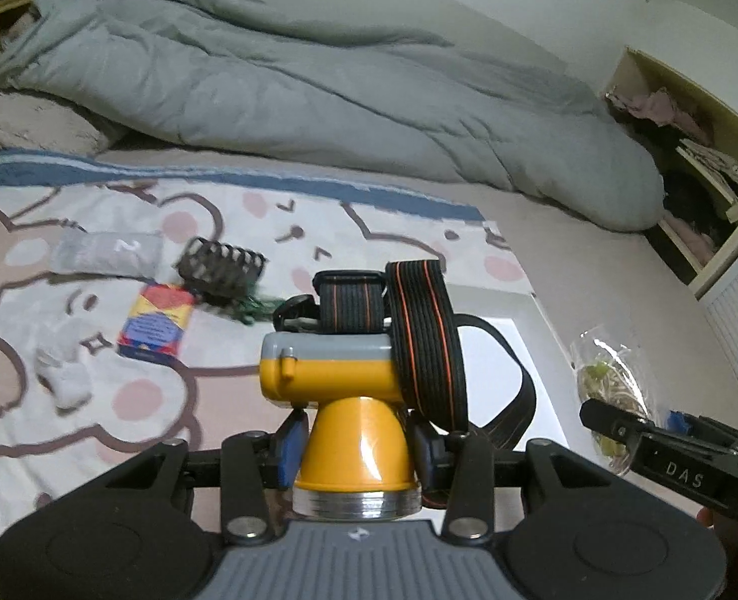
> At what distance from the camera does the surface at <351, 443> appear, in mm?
112mm or so.
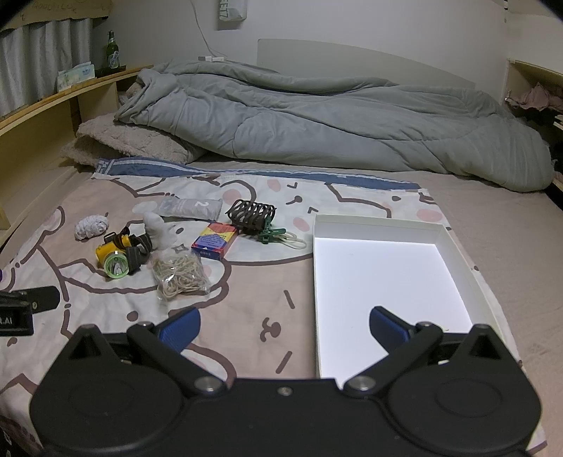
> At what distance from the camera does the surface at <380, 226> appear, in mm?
475mm or so.
